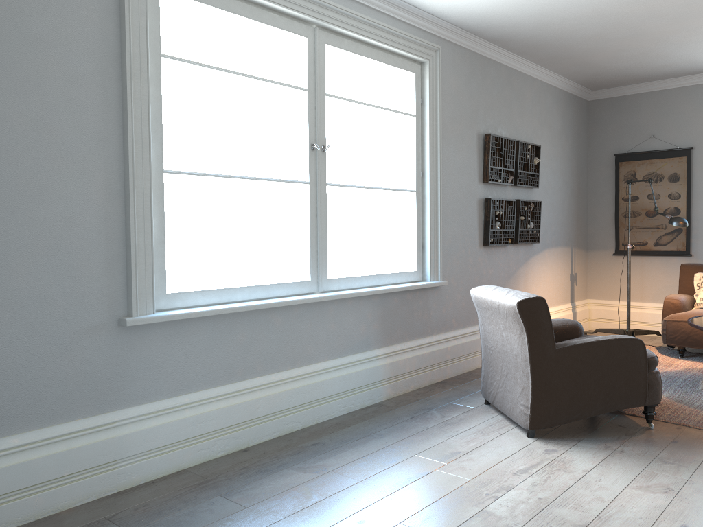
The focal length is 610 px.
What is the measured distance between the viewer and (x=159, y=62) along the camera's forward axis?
293 cm

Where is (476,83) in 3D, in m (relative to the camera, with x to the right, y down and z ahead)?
(1.05, -1.48, 5.11)

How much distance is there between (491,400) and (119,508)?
2.29 metres

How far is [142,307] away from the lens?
2.82 metres

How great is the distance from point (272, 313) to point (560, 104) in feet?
14.5

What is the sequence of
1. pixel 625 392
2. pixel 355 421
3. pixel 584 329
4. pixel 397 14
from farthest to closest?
1. pixel 584 329
2. pixel 397 14
3. pixel 355 421
4. pixel 625 392

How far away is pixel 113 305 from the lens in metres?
2.74

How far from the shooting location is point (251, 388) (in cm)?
332

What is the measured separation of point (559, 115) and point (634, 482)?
4520mm

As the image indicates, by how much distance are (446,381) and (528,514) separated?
2.24 metres

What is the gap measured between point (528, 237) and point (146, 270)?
3.97 metres

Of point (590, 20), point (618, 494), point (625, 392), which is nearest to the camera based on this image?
point (618, 494)

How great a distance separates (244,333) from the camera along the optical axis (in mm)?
3300

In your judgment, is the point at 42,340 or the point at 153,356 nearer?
the point at 42,340

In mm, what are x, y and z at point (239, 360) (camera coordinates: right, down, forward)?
(-605, 545, 3280)

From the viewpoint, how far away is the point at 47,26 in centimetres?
250

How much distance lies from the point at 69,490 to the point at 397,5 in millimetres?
3499

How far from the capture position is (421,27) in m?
4.48

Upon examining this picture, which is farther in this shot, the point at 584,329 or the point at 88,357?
the point at 584,329

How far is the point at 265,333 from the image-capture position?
11.2 feet

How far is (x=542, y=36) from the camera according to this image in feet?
16.3

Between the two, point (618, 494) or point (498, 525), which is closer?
point (498, 525)

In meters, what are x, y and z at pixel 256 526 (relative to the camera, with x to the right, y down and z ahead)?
(-0.37, 1.05, 2.39)
